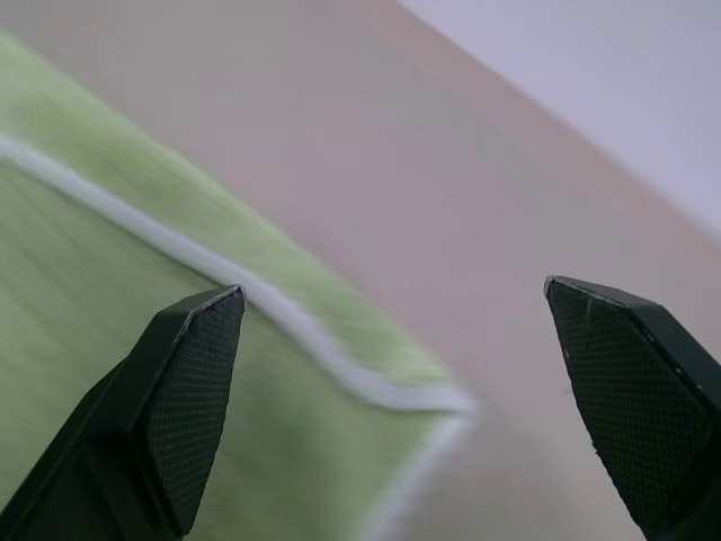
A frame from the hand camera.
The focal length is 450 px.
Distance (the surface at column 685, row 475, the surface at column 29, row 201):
20.2 cm
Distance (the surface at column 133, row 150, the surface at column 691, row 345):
20.6 cm
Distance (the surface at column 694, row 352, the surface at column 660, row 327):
0.6 cm
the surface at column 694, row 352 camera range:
6.6 cm
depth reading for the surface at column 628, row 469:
7.3 cm
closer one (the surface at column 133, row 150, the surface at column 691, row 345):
The surface at column 691, row 345
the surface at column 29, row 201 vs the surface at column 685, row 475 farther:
The surface at column 29, row 201
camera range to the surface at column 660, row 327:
7.0 cm
